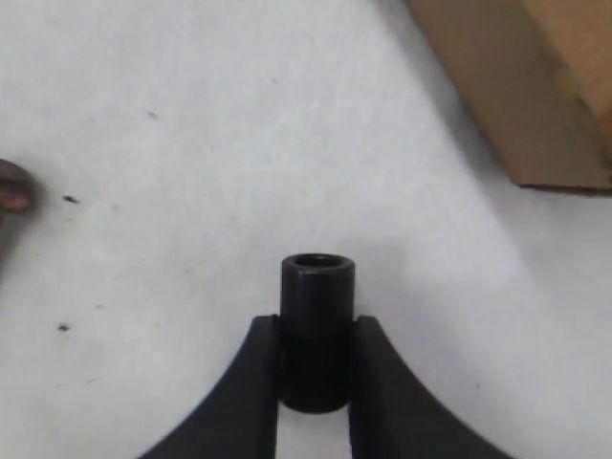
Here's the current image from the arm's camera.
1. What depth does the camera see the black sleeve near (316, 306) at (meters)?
0.105 m
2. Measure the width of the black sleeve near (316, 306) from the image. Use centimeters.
1.6 cm
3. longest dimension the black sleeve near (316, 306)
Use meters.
0.037 m
